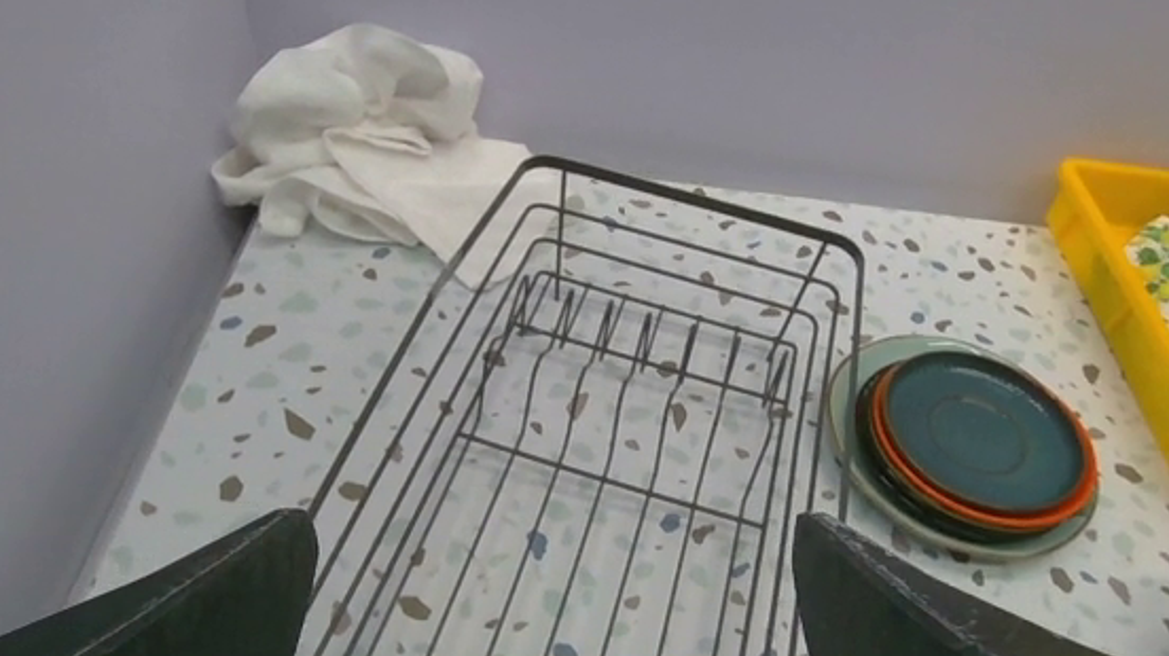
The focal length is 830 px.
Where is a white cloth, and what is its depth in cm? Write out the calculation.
Location: (356, 138)
Opposite edges: (345, 235), (411, 39)
Apparent span = √((411 − 345)² + (235 − 39)²) = 207 px
Real span ≈ 18.0 cm
Depth = focal length × real span / apparent span = 830 × 18.0 / 207 = 72.2 cm
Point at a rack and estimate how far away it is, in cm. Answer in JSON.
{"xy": [572, 477], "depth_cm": 55.8}
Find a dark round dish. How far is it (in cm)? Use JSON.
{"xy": [977, 426], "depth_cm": 57.4}
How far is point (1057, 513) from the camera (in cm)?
52.3
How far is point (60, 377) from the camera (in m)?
0.486
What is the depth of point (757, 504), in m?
0.561
